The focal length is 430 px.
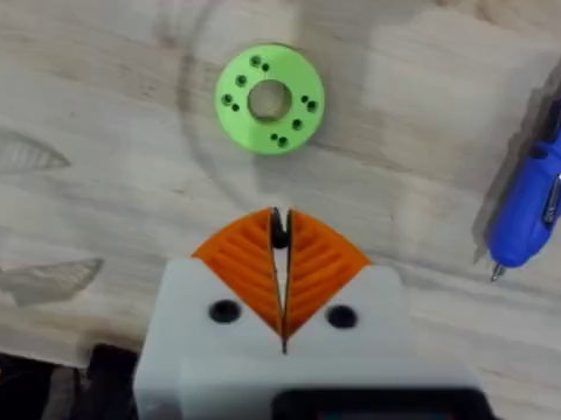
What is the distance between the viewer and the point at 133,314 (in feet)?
1.469

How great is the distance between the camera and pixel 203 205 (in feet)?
1.314

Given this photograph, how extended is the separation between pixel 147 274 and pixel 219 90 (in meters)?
0.203

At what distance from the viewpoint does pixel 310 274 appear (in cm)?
16.6

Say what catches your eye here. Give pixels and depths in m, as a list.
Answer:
- lime green disc (270,99): 0.360 m

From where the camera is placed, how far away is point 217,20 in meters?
0.335

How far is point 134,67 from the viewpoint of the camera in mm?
347

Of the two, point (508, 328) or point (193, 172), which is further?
point (508, 328)

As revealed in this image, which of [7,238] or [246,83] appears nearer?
[246,83]

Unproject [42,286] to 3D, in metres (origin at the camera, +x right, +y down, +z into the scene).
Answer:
(-0.241, 0.078, 0.430)

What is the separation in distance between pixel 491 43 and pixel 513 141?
9.1 cm

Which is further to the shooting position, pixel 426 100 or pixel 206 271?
pixel 426 100

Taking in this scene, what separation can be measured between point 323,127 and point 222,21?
0.120 meters

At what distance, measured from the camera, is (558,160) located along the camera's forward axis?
0.356 meters

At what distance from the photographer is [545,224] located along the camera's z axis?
0.375 meters

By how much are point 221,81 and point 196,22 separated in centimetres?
5.0

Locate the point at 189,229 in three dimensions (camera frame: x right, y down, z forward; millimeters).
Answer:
(-87, 18, 410)

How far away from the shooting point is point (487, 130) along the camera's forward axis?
0.382 meters
